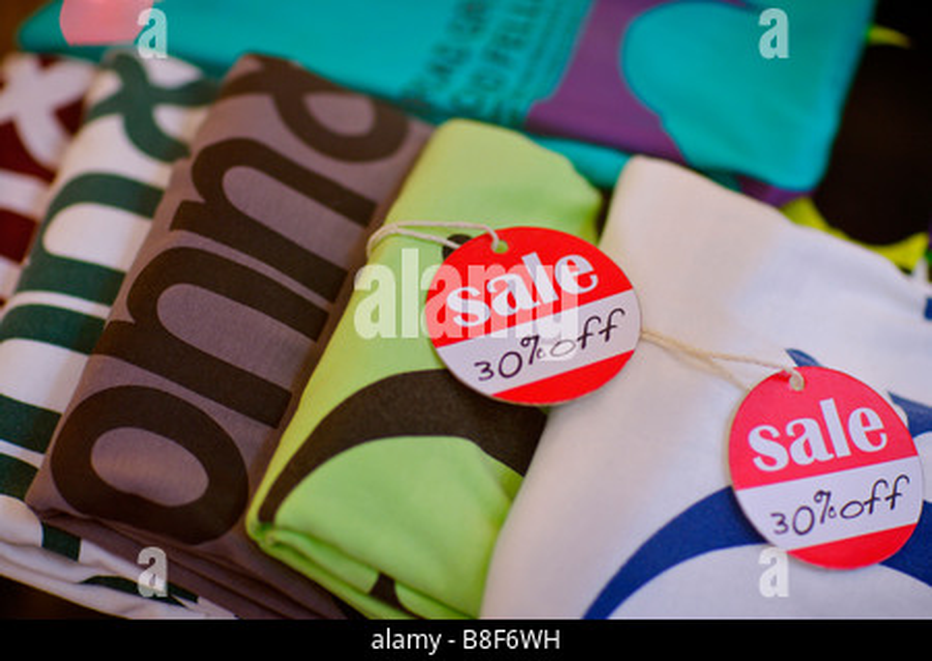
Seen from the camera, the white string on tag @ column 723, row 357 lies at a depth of 32.7 centimeters.
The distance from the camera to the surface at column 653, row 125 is 41.0 centimeters.
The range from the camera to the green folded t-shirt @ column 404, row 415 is 31.7 centimeters.
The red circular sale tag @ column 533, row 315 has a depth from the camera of 32.7 centimeters.
